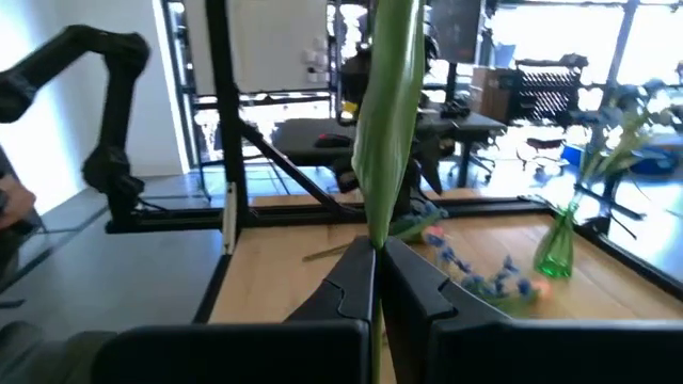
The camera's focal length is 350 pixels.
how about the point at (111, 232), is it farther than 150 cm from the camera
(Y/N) N
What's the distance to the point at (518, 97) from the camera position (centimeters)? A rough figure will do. It's about 230 cm away.
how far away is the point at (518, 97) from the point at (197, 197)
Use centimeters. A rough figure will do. I get 267 cm.
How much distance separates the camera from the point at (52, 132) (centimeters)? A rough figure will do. About 282 cm from the camera.
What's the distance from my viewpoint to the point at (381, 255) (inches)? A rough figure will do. About 4 in.
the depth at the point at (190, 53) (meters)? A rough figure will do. Maybe 2.75 m.
